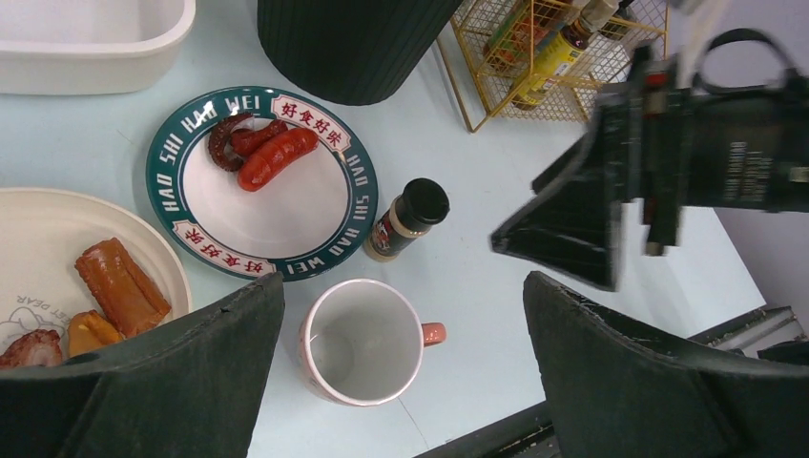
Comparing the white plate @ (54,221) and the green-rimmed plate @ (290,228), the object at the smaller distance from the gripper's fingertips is the green-rimmed plate.
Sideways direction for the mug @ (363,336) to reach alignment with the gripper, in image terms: right.
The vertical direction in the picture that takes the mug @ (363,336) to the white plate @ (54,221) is up.
